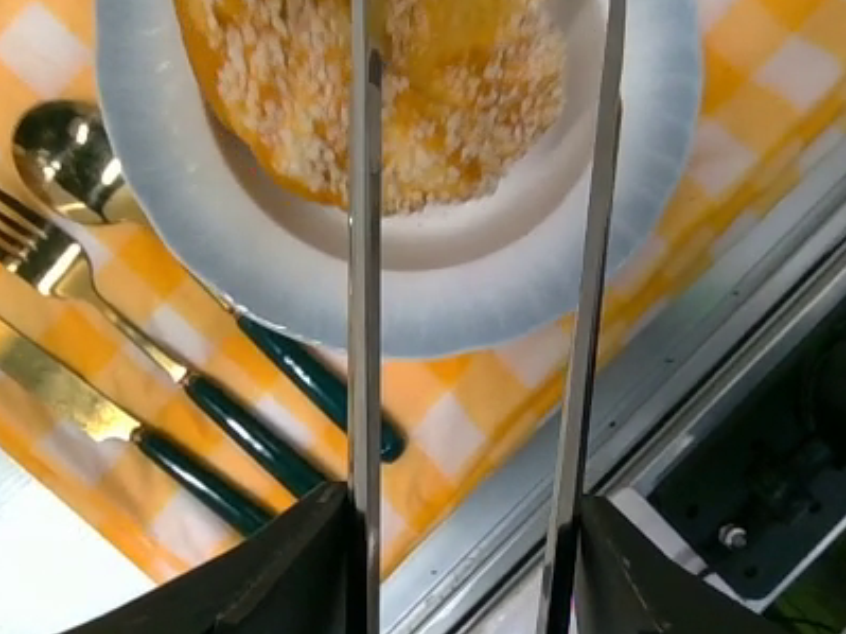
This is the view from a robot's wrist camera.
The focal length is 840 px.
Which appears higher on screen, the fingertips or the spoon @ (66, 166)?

The spoon @ (66, 166).

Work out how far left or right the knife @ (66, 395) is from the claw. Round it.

6 in left.

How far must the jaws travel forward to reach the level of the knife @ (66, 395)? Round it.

5 in.

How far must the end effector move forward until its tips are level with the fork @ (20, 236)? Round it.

6 in.

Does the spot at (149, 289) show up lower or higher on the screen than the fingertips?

Higher.

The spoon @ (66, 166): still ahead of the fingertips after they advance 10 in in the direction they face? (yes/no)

No.

